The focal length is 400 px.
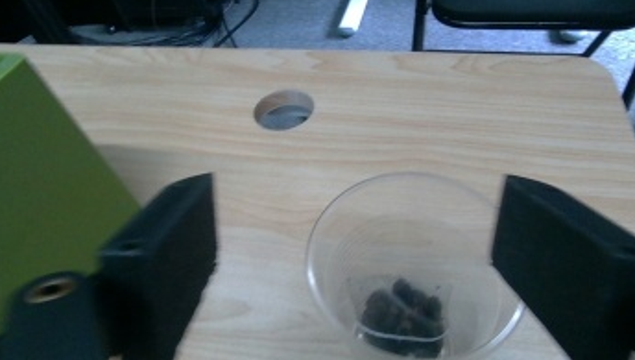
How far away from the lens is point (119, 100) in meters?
0.367

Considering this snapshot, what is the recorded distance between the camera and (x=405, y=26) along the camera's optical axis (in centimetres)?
146.5

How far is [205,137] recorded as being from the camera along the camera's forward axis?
320 millimetres

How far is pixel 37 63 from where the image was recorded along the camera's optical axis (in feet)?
1.406

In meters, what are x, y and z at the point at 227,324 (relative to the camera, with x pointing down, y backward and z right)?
(0.079, -0.220, -0.049)

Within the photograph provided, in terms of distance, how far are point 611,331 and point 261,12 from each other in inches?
70.15

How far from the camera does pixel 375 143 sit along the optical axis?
0.962 ft

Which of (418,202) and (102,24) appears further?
(102,24)

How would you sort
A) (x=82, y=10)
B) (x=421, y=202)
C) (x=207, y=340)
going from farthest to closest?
(x=82, y=10) > (x=207, y=340) > (x=421, y=202)

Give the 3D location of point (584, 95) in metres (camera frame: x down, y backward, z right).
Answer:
(-0.064, -0.300, 0.200)

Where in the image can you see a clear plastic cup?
(414, 270)

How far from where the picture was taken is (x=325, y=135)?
30.5 centimetres

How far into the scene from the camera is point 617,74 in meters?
1.155

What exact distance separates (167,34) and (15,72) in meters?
1.542

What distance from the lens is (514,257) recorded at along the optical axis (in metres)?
0.092

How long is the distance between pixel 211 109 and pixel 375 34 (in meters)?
1.245

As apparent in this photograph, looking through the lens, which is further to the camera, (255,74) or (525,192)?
(255,74)

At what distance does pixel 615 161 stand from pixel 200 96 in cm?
31.7
